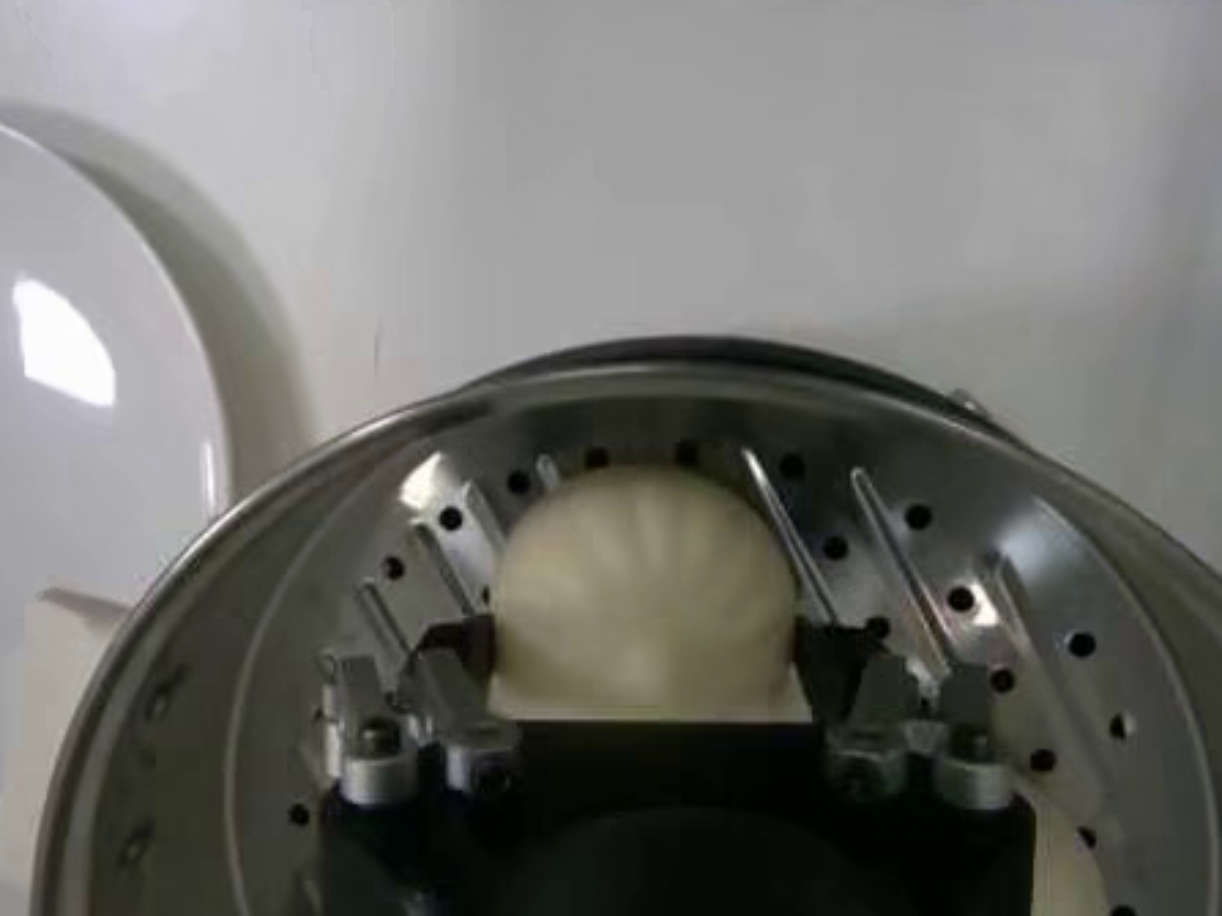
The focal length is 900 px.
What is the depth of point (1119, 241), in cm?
35.6
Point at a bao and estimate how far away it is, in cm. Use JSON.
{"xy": [641, 591], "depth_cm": 23.3}
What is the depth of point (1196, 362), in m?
0.358
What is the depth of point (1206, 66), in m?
0.344
